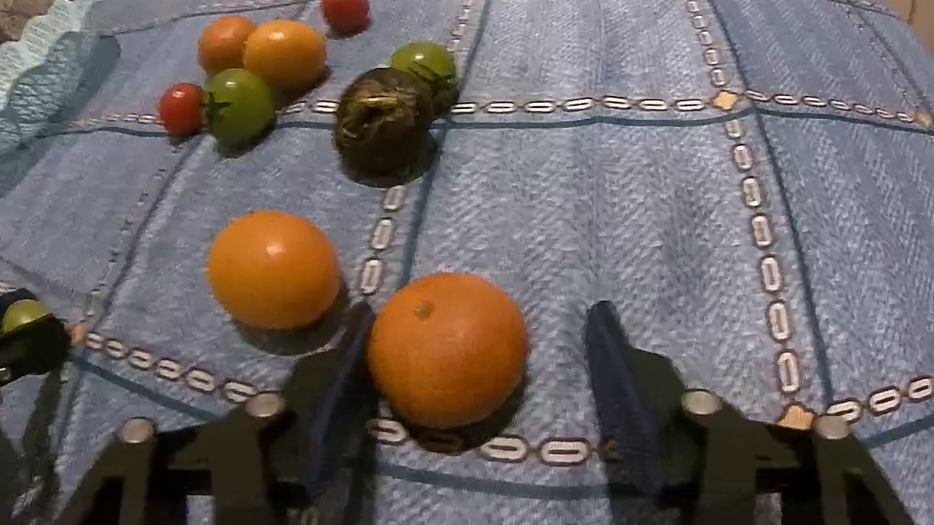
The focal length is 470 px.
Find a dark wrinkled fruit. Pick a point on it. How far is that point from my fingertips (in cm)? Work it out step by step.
Where the fingertips would meet: pixel (487, 322), depth ≈ 12.9 cm
Dark wrinkled fruit: pixel (384, 116), depth ≈ 15.8 cm
Ahead = object depth − fingertip depth = 15.8 − 12.9 = 2.9 cm
Right of the fingertips ≈ -3.6 cm
Down from the fingertips ≈ -6.3 cm
Straight-line distance = √(ahead² + right² + down²) = √(2.9² + (-3.6)² + (-6.3)²) = 7.8 cm
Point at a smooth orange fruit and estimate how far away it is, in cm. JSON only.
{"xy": [447, 352], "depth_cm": 9.4}
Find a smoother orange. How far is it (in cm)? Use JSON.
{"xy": [283, 51], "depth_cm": 19.4}
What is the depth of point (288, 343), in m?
0.131
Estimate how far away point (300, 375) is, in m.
0.083
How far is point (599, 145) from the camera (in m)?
0.168
